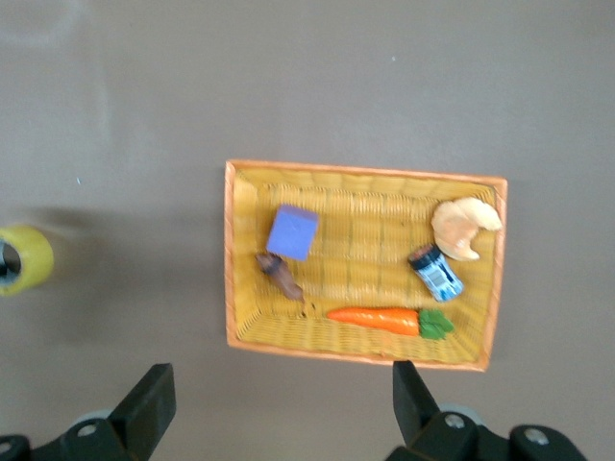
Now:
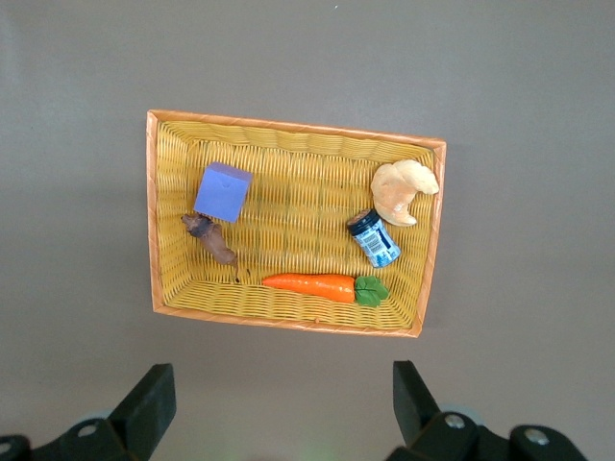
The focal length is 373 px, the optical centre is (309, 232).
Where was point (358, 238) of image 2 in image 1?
[421, 273]
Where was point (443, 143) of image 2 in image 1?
[504, 181]
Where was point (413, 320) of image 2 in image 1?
[479, 353]
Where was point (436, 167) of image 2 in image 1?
[497, 204]
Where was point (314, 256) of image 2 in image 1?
[377, 291]
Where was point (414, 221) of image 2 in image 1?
[477, 256]
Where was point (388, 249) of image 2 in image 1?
[451, 283]
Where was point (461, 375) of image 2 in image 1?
[530, 411]
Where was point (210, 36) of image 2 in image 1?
[278, 90]
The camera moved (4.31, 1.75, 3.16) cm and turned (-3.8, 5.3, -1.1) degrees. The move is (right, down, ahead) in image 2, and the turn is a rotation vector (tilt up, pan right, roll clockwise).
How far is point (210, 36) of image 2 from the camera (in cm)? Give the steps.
Same point in image 1: (278, 90)
Lens distortion: small
Without the rotation = (278, 90) rotated by (3.8, -5.3, 1.1) degrees = (245, 58)
Shift in x = 245 - 210 = 35 px
Pixels from centre = 245 - 309 = -64 px
Depth = (focal length * move right - pixels from centre * move ahead) / shift = (373 * 4.31 - (-64) * 3.16) / 35 = (1607.63 - (-202.24)) / 35 = 1809.87 / 35 = 51.7 cm
